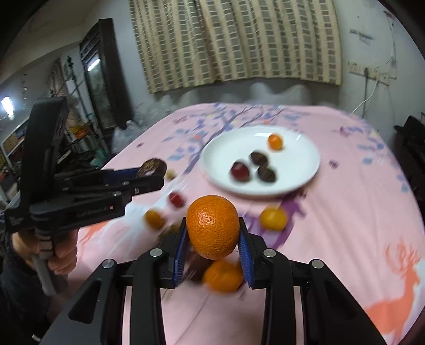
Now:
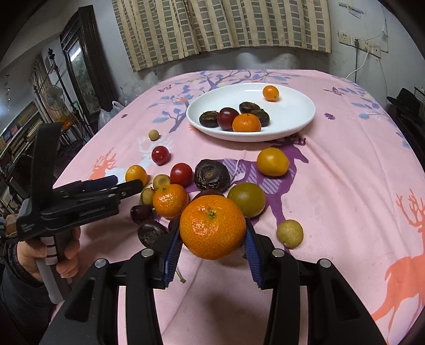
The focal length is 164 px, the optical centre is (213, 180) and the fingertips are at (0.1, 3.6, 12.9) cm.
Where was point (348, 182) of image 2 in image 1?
[338, 234]
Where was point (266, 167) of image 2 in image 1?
[267, 223]
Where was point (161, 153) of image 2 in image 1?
[176, 200]
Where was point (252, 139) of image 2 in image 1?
[258, 196]
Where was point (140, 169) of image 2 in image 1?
[156, 214]
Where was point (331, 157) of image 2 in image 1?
[327, 210]
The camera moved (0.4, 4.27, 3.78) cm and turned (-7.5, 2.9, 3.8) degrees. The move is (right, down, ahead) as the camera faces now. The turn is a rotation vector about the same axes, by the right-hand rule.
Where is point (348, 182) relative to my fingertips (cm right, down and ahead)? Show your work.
Match in image 1: (338, 234)
Lens distortion: too large to triangulate
Depth ≈ 15.6 cm
Right of the camera ≈ 17.1 cm
Down from the camera ≈ 0.2 cm
Offset = (right, down, depth) - fingertips = (17.1, 0.2, 15.6) - (0.1, 3.6, 12.9) = (17.0, -3.4, 2.7) cm
Between the fingers? no
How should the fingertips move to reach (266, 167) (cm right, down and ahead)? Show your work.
Match in image 1: (267, 223)
Lens distortion: too large to triangulate
Depth ≈ 18.9 cm
Right of the camera ≈ 6.3 cm
Down from the camera ≈ -1.6 cm
Offset = (right, down, depth) - fingertips = (6.3, -1.6, 18.9) - (0.1, 3.6, 12.9) = (6.2, -5.2, 6.0) cm
Between the fingers? no
